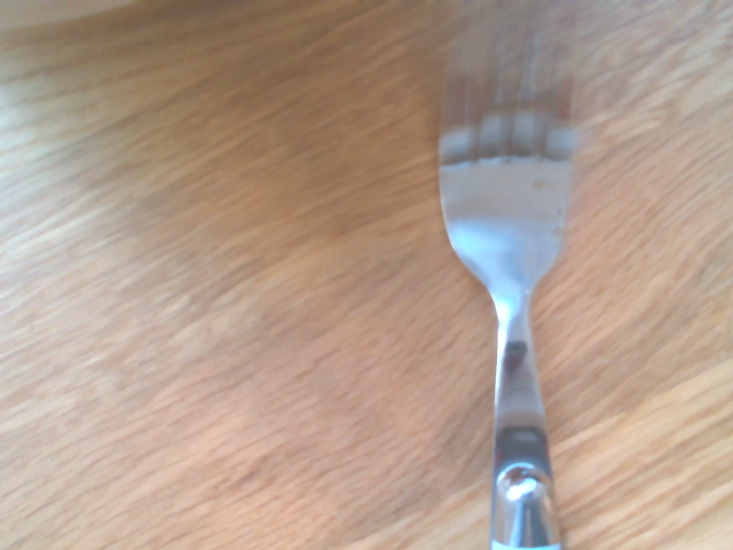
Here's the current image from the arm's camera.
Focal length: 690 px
Tell me if point (131,24) is beyond 30 cm from the camera. Reply YES or NO.
NO
Tell me the distance from the viewpoint to point (362,95). In cm, please.
13.6 cm
If I'm looking through this camera, how far away is point (61,290), in cm?
13.5 cm
Compute the depth of point (89,114) in camera coordinates. In cm, please.
13.4 cm
Tell me the distance from the viewpoint to point (475,61). In cm, please.
13.6 cm
